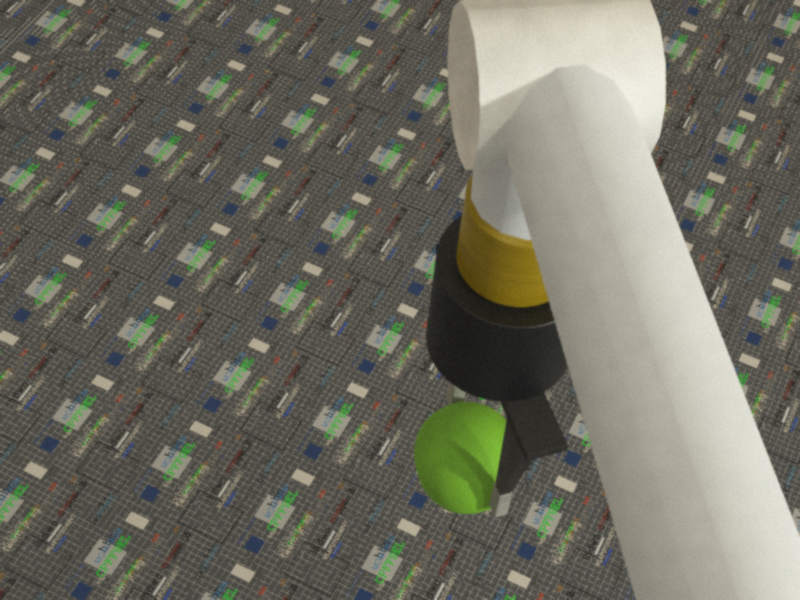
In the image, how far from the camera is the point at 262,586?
5.701 feet

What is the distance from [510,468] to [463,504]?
0.221ft

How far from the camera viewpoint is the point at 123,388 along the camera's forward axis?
1.899m

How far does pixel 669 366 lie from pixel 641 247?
5.1 centimetres

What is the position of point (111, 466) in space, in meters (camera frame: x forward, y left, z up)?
(1.826, 0.372, -0.215)

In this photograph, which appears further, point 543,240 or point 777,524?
point 543,240

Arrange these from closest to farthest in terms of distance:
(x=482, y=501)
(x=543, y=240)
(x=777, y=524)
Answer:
(x=777, y=524)
(x=543, y=240)
(x=482, y=501)

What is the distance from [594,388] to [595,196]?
0.245ft

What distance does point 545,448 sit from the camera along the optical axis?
0.678 metres

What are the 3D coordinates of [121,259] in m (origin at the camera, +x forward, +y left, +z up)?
(2.030, 0.399, 0.058)

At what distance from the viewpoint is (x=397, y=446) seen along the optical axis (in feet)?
6.129

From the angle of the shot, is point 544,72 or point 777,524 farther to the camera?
point 544,72

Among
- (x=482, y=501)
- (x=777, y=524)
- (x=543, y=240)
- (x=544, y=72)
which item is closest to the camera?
(x=777, y=524)

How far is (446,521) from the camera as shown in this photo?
1.805 metres

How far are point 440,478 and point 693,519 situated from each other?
1.261 feet

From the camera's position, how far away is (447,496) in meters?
0.785

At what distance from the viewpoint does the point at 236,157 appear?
2160 mm

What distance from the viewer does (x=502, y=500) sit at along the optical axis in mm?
768

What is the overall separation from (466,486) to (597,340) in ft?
1.100

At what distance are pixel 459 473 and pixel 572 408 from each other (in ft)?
3.811

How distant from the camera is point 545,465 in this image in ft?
6.113

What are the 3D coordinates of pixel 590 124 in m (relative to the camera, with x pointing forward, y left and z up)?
(0.512, -0.069, 0.063)
